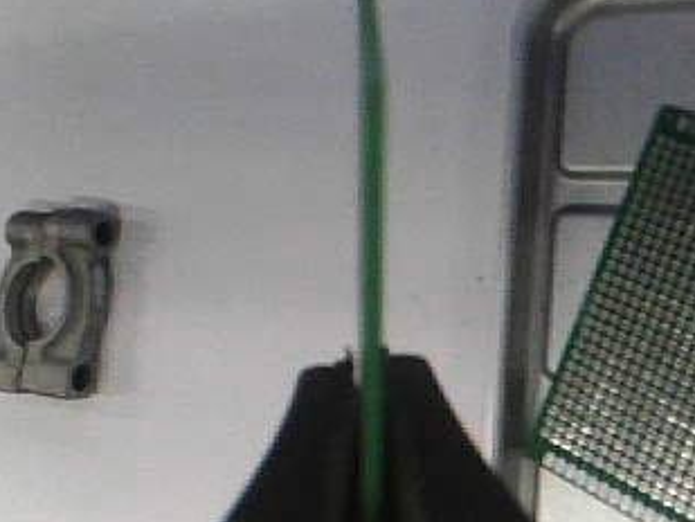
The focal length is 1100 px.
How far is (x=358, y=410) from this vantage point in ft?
0.34

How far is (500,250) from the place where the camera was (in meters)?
0.24

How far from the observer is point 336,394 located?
10.5cm

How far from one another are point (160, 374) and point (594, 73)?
0.14 m

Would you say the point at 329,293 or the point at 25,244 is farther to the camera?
the point at 25,244

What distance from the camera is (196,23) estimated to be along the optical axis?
0.31 metres

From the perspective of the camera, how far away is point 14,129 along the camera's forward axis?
354 mm

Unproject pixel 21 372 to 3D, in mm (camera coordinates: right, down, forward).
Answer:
(-93, 31, 323)

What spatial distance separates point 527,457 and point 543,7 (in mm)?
96

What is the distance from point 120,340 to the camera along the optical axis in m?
0.32

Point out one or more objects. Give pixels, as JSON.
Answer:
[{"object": "green circuit board", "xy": [369, 172]}]

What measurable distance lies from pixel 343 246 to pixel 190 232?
5.2cm

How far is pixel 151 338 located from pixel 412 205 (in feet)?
0.30

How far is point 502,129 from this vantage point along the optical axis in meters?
0.25

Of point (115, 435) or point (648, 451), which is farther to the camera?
point (115, 435)

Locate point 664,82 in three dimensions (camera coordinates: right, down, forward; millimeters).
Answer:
(66, -37, 229)

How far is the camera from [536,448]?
23.9 centimetres

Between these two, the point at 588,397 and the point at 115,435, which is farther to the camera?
the point at 115,435
